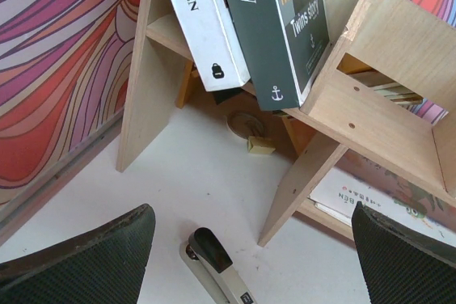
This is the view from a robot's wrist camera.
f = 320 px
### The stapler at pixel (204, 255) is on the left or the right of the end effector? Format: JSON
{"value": "left"}

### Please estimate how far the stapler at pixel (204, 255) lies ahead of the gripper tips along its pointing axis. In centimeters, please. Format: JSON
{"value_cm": 9.8}

